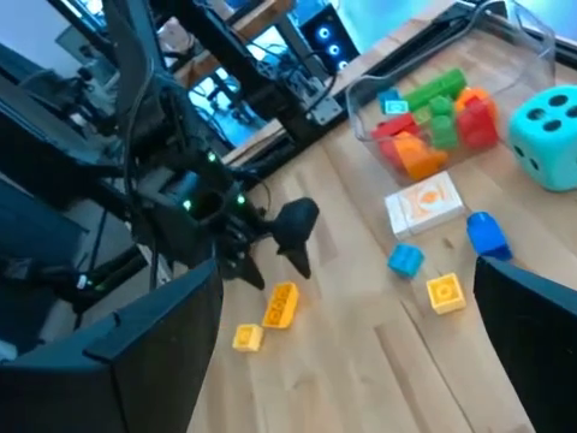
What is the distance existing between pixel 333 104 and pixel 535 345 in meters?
0.728

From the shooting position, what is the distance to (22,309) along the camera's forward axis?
9.758 ft

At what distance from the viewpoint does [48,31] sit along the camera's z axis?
359.6 cm

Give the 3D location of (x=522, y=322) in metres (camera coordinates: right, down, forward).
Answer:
(0.052, 0.023, 0.082)

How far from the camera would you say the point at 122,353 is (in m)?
0.063

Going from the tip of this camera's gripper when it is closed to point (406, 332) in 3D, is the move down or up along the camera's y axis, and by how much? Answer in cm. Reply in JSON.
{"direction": "down", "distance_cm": 11.1}

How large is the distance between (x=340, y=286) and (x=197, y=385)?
0.441m

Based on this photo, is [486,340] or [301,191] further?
[301,191]

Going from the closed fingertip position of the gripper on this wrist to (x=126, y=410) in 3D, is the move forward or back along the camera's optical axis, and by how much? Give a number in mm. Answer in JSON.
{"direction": "back", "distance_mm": 44}

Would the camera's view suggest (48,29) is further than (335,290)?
Yes

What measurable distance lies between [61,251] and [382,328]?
12.077 ft

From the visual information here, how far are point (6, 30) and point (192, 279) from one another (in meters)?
4.441

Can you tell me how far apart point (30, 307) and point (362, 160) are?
321.9 centimetres

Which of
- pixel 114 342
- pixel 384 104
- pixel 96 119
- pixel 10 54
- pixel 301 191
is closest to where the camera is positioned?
pixel 114 342

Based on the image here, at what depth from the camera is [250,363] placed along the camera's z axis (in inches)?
21.05

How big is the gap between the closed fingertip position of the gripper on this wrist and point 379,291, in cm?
38.9

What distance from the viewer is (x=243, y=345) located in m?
0.531

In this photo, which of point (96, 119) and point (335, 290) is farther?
point (96, 119)

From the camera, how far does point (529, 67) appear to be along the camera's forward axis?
0.438 metres

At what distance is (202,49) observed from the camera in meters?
1.654

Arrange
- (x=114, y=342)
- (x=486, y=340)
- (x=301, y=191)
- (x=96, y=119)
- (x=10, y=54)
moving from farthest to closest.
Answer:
(x=10, y=54) → (x=96, y=119) → (x=301, y=191) → (x=486, y=340) → (x=114, y=342)

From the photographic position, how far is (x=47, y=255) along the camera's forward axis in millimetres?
3387

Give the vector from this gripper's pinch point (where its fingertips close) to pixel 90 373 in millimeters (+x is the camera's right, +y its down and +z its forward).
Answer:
(-47, 4, -52)

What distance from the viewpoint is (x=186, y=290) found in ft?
0.283

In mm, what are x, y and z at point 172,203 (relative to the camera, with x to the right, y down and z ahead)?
(-105, -12, 368)

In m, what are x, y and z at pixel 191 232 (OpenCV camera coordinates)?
(-0.091, 0.015, 0.382)

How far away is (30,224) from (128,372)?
3.948 metres
